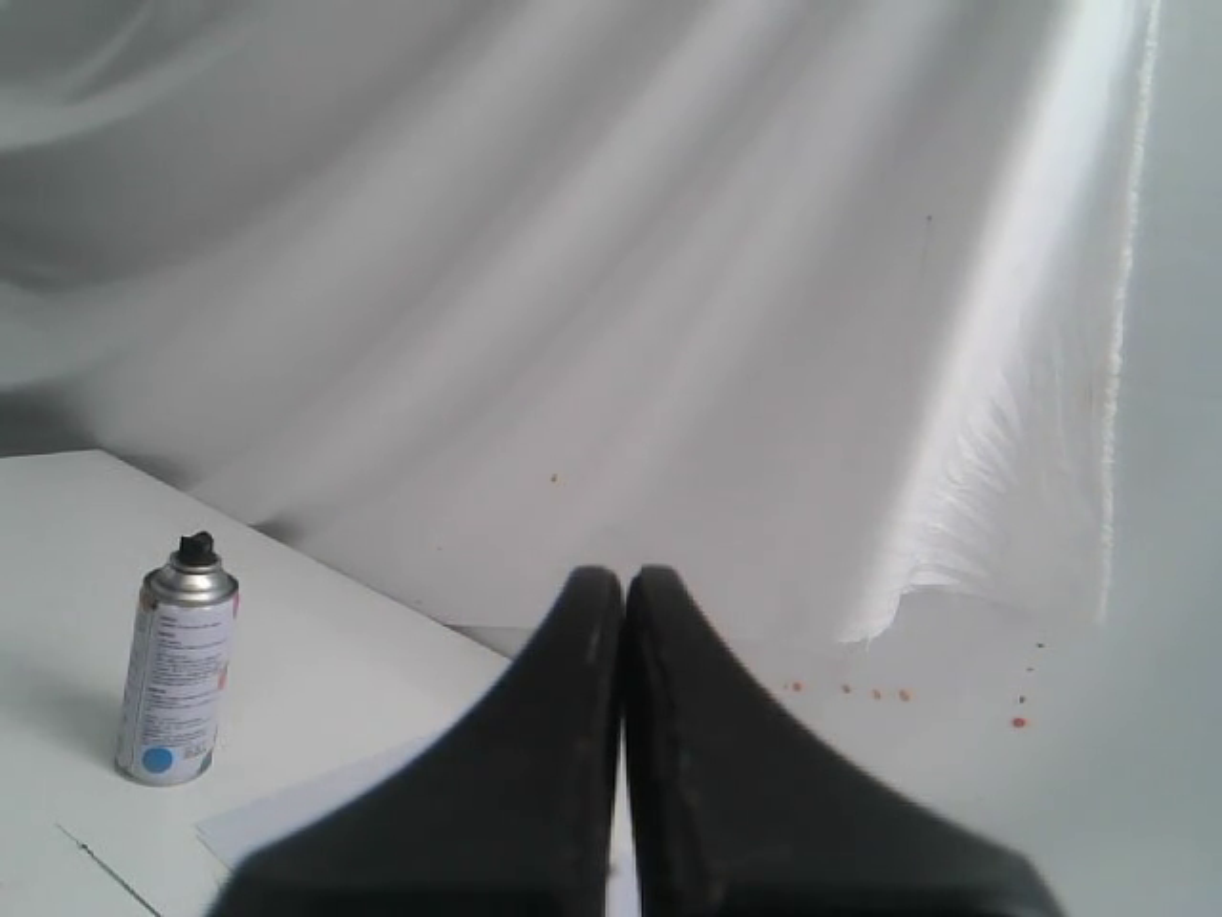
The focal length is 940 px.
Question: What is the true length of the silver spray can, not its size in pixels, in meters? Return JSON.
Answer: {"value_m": 0.169}

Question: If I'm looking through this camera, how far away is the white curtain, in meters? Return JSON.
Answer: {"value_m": 0.696}

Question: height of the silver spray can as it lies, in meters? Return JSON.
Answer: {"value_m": 0.156}

